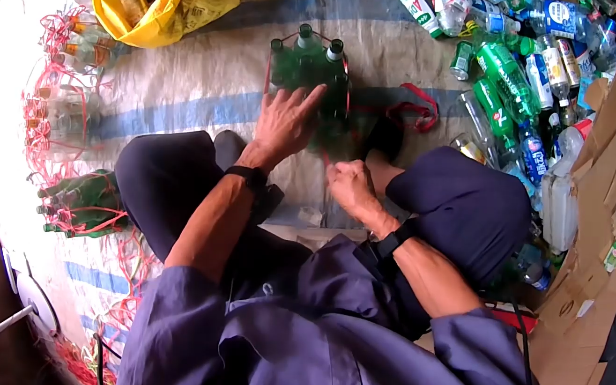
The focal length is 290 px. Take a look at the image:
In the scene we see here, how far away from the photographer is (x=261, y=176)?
1.417ft

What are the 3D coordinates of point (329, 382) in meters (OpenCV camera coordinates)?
(0.019, 0.167, 0.212)

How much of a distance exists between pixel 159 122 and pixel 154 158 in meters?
0.553

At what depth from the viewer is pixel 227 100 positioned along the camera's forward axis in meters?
0.776

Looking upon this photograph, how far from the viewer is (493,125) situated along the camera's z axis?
0.663 metres

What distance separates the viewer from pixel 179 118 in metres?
0.795

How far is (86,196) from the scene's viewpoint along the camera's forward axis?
2.302ft

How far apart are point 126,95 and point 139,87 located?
70 mm

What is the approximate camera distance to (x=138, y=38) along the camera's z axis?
56.5 cm

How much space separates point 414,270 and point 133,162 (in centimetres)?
41.4

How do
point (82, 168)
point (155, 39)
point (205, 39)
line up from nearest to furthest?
point (155, 39), point (205, 39), point (82, 168)

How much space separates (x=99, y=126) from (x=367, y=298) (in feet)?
3.313

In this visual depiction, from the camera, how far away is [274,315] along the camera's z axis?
31.4 centimetres

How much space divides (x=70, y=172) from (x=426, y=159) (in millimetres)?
1190

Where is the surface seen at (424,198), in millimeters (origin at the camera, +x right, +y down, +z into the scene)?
(215, 14, 507)

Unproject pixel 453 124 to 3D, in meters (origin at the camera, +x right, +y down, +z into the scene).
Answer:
(0.434, -0.197, 0.761)

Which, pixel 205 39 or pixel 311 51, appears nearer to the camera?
pixel 311 51

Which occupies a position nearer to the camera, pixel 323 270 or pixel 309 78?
pixel 323 270

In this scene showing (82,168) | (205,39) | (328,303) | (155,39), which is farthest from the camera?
(82,168)

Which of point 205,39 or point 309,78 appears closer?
point 309,78

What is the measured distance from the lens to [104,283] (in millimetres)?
917

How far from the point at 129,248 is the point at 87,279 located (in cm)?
34.4

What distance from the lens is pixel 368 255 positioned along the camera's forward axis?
43.1cm
